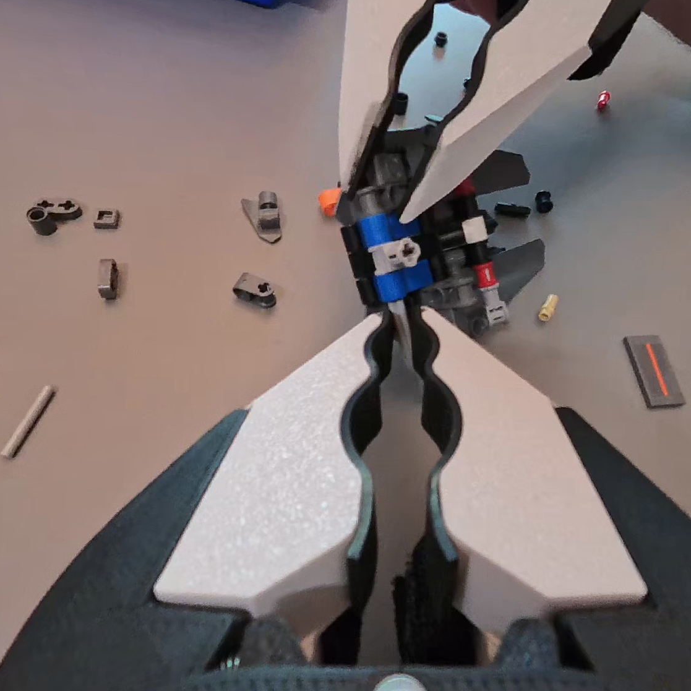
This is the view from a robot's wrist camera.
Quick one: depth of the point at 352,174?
14 cm
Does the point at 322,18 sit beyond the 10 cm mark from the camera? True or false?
true
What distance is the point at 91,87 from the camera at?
25 cm
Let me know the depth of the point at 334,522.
7 cm
